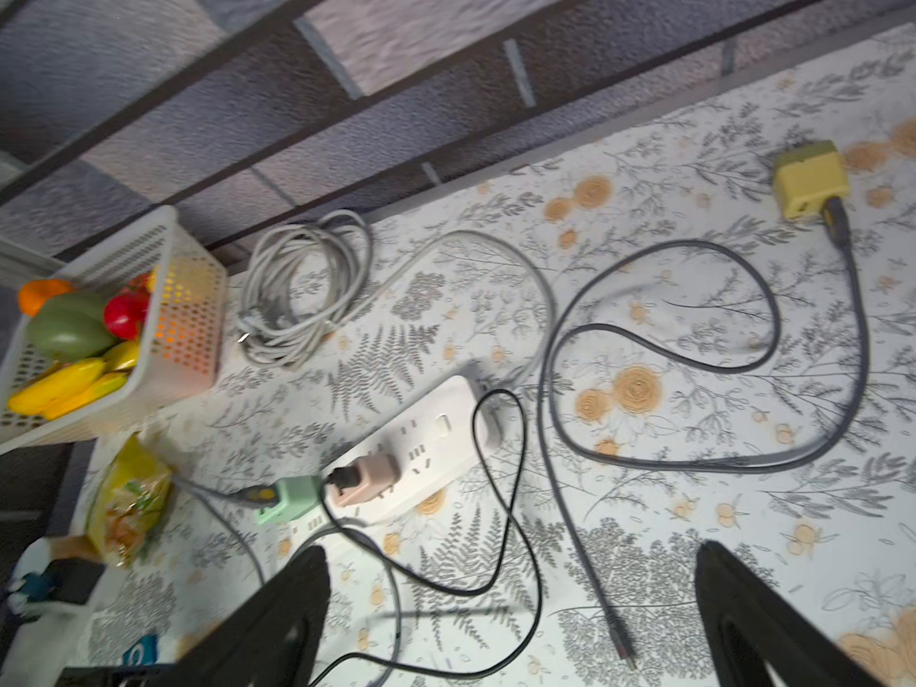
Operator: Along the tool's pointing axis, how far past the tip is the yellow charger at pixel <810, 178>? No need to be exact.
Robot: 27cm
Operator: In order to align with the yellow charger at pixel <810, 178>, should the arm translate left or right?
Robot: Right
Operator: The yellow charger at pixel <810, 178>: does the gripper go up or down in its camera picture to point straight at it?
Robot: Up
